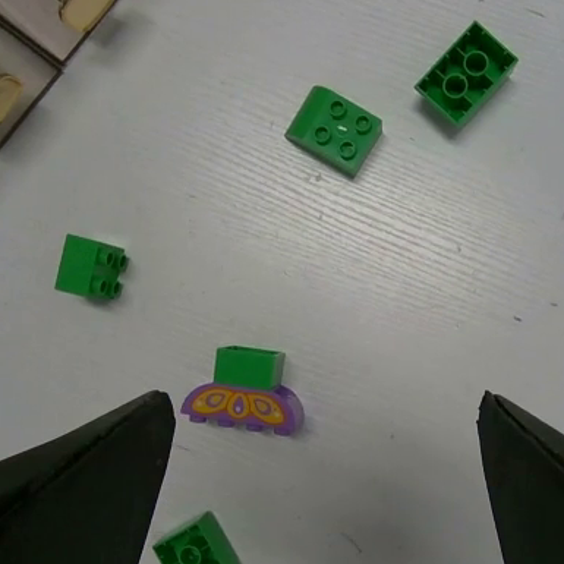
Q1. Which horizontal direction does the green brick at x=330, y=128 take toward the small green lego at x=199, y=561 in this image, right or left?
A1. left

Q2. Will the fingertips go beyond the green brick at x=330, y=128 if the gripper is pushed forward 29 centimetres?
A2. Yes

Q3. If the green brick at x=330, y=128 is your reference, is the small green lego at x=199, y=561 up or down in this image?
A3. down

